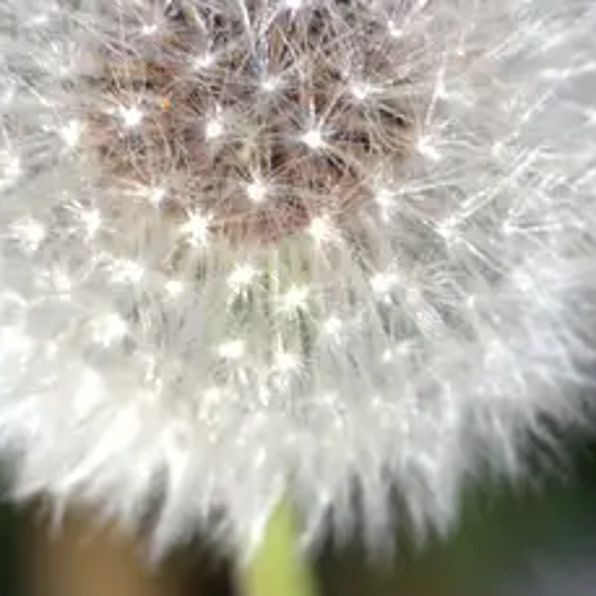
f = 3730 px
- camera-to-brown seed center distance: 7 inches
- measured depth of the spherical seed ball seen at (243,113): 7 inches
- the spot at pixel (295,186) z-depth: 7 inches
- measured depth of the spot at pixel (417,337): 7 inches
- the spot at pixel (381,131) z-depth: 7 inches
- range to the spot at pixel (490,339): 7 inches
